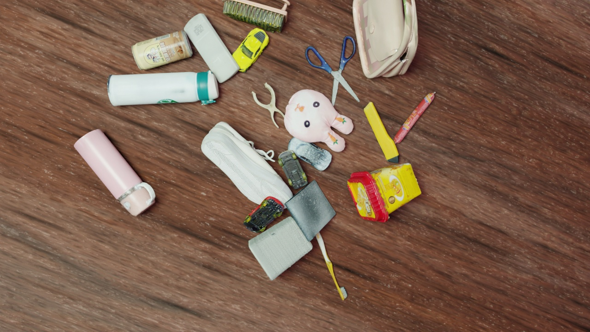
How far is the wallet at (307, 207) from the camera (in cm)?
93.0
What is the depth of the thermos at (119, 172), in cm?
90.6
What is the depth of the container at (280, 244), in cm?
93.0
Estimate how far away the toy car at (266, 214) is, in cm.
93.8
